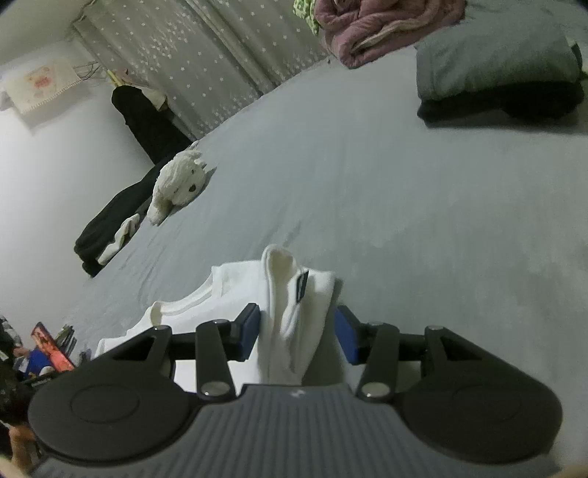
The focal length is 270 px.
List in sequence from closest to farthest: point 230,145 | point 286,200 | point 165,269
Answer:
1. point 286,200
2. point 165,269
3. point 230,145

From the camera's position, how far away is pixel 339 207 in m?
0.27

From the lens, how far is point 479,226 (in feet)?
0.52

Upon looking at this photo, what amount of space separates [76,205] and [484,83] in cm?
226.3

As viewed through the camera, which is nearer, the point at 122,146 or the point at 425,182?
the point at 425,182

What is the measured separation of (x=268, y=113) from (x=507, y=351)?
887 millimetres

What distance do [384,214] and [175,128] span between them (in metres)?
2.64

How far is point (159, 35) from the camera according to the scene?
163.1cm

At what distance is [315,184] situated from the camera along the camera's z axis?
32.9cm

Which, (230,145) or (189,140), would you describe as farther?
(189,140)

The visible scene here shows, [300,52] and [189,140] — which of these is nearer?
[300,52]

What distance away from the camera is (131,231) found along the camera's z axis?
0.86 meters

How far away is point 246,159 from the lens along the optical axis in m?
0.59

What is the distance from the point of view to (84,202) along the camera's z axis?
1.60 meters

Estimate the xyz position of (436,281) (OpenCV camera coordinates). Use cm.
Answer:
(9.0, 2.4, 15.7)

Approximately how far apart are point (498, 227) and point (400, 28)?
73.5 centimetres

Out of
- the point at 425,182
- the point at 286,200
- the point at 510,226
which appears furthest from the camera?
the point at 286,200

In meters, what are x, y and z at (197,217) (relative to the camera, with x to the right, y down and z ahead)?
(-0.193, -0.051, 0.511)

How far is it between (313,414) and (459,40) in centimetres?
33.2

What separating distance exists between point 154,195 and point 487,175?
0.70 metres

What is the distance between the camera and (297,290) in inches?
6.13

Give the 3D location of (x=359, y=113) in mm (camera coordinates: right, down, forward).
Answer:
(105, -217, 409)

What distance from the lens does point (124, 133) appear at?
200.0 centimetres
